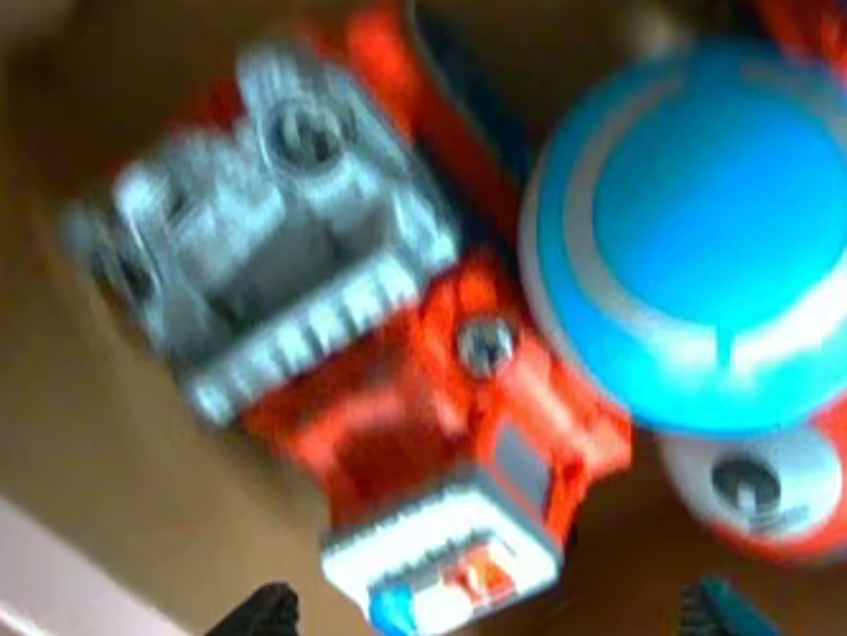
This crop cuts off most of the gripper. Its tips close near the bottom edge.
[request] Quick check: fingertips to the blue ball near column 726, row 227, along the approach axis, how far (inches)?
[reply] 1.1 inches.
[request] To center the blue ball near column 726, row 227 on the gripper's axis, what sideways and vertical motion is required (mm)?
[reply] 29 millimeters right, 39 millimeters up.
